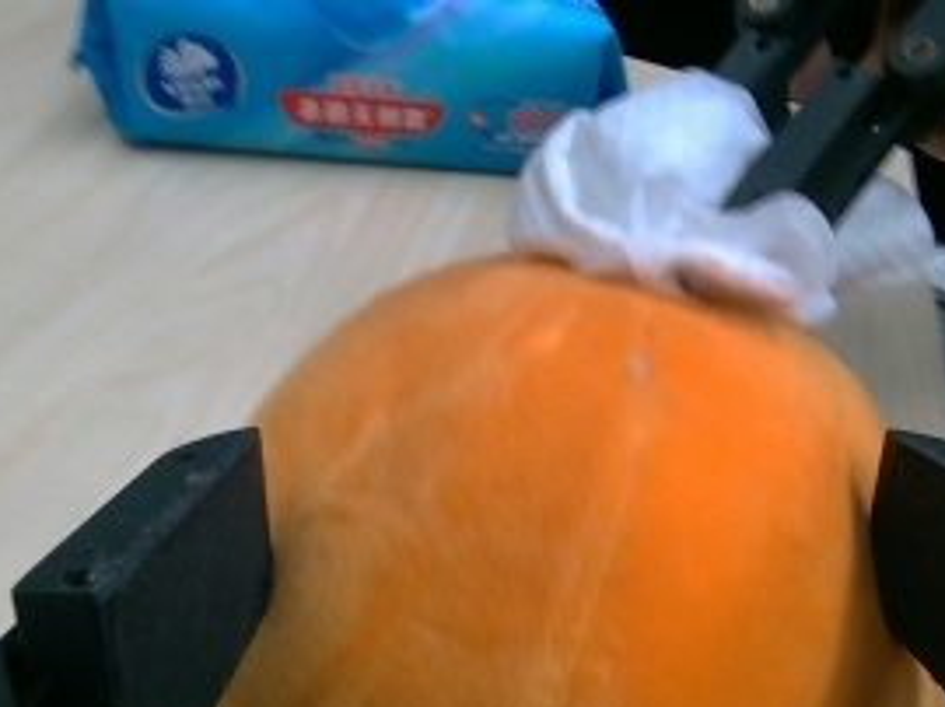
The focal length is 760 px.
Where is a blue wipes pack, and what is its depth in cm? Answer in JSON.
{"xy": [414, 82], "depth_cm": 28.3}
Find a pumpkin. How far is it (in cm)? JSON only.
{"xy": [575, 652], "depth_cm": 7.8}
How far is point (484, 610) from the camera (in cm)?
8.1
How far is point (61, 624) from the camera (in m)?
0.059
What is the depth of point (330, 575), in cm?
9.0
